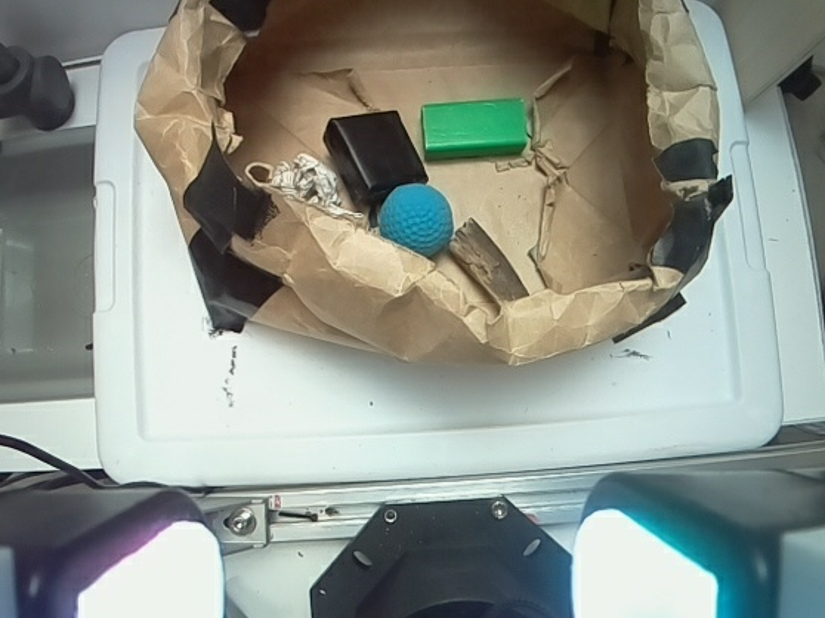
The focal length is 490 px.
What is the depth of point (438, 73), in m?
0.300
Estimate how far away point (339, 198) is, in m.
0.282
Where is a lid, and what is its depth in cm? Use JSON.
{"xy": [419, 414], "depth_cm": 29.1}
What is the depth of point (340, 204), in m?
0.285
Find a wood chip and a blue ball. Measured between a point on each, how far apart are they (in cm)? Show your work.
Wood chip: pixel (490, 262), depth: about 28.2 cm
Blue ball: pixel (416, 218), depth: about 26.1 cm
Offset across the image: about 4.9 cm
Depth offset = 28.2 - 26.1 = 2.1 cm
Straight-line distance = sqrt(offset across the image^2 + depth offset^2) = sqrt(4.9^2 + 2.1^2) = 5.3 cm
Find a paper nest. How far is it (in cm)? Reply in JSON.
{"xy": [373, 280], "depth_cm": 18.7}
